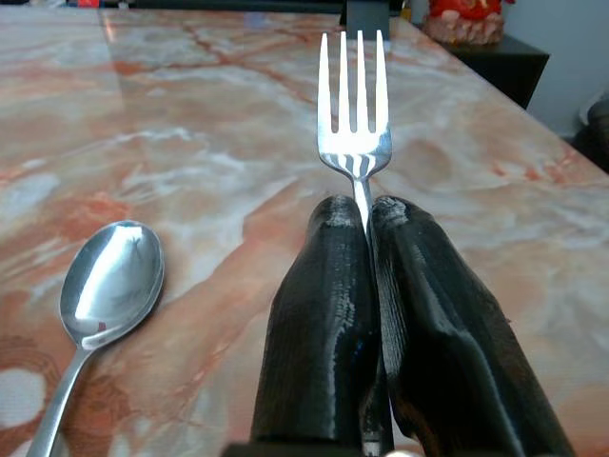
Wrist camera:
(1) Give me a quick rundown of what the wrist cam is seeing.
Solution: Two black gripper fingers are holding a metal fork upright over a glossy, marble-patterned tabletop. A metal spoon lies on the table to the left. In the background there's a red figure on a dark surface at the upper right.
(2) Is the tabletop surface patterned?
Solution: Yes, it's patterned.
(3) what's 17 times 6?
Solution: 17 times 6 is 102.
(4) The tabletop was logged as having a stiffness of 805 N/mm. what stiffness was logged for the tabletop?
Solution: The tabletop's logged stiffness is 805 N/mm.
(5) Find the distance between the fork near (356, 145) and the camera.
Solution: 12.5 cm
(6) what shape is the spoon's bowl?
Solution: Oval, slightly egg-shaped
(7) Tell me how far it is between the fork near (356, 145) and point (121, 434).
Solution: 12.4 cm
